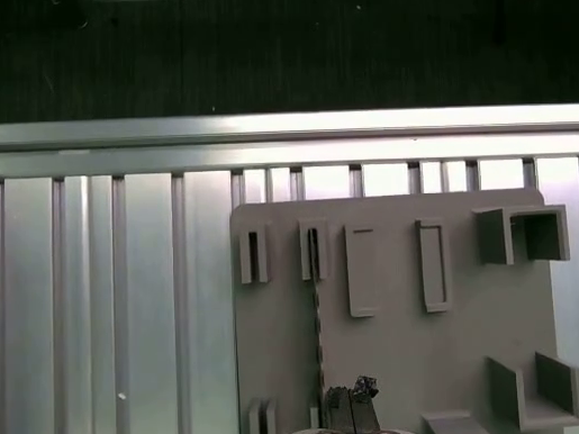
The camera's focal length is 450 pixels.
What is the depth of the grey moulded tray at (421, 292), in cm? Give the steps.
Real size ≈ 20.6 cm
Edges: (237, 347), (553, 329)
Size in pixels = √((553 − 237)² + (347 − 329)²) = 317 px
Distance from the camera = focal length × real size ÷ size in pixels = 450 × 20.6 ÷ 317 = 29.2 cm
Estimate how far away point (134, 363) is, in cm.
28.9
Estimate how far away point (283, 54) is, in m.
1.12
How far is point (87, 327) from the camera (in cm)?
28.9
